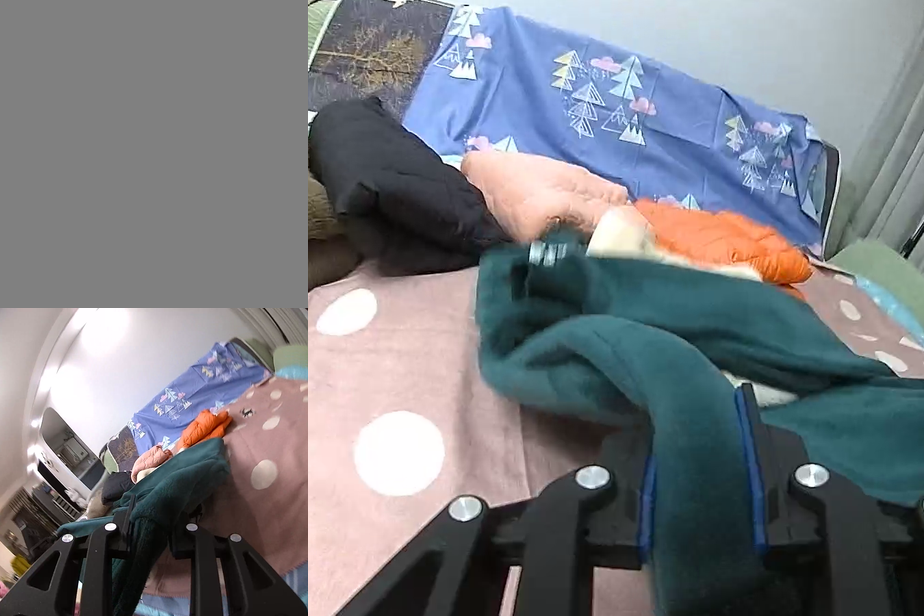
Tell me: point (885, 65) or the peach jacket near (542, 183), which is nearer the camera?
I'd say the peach jacket near (542, 183).
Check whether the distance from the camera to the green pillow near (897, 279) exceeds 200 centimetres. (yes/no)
No
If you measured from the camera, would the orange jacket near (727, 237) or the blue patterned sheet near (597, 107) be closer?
The orange jacket, by the look of it.
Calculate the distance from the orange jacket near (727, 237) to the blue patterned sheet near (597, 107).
approx 71.8 centimetres
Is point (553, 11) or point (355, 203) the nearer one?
Point (355, 203).
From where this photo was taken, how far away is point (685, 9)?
Around 116.3 centimetres.
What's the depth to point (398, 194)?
36.1 centimetres, roughly.
